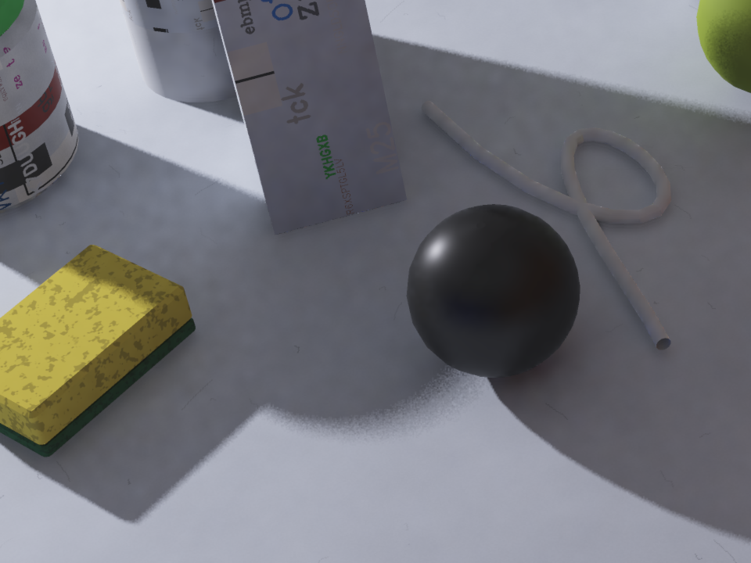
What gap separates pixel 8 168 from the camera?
1.02 meters

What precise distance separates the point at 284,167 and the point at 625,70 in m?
0.17

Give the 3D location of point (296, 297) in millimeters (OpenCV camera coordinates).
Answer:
(-33, 7, 960)

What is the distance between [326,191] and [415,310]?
4.71 inches

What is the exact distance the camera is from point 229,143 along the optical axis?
1.05 metres

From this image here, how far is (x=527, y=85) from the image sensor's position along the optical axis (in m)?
1.04

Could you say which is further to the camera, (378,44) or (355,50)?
(378,44)

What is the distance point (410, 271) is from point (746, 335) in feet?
0.44

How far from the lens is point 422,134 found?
1029 mm

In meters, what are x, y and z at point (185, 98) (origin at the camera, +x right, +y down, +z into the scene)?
(-0.089, -0.085, 1.077)

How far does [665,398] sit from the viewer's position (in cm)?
87.9

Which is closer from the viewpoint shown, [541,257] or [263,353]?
[541,257]

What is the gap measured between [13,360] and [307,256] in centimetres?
13.5

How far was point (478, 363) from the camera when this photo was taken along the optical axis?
0.87 m

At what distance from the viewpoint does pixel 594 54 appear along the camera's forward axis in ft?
3.45

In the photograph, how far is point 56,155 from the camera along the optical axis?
1036 mm

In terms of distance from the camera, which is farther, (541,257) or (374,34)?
(374,34)
